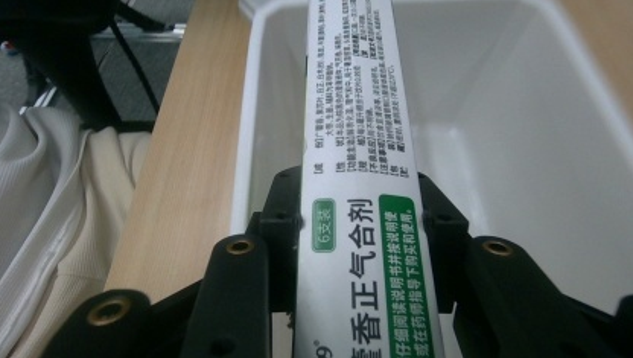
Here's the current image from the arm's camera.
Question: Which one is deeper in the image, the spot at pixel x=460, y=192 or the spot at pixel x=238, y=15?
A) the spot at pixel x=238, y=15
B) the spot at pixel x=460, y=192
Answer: A)

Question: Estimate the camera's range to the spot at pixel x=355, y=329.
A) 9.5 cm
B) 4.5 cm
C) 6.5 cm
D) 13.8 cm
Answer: C)

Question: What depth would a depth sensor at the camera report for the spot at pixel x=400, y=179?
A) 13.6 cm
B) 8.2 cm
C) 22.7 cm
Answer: B)

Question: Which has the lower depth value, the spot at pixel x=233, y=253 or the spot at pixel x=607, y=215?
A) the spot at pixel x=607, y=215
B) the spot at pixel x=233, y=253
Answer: B)

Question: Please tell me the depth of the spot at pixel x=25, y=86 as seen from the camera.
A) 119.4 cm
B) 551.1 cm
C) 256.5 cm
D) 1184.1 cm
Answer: A)

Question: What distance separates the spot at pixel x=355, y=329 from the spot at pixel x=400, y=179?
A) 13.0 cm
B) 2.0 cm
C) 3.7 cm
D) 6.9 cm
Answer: C)

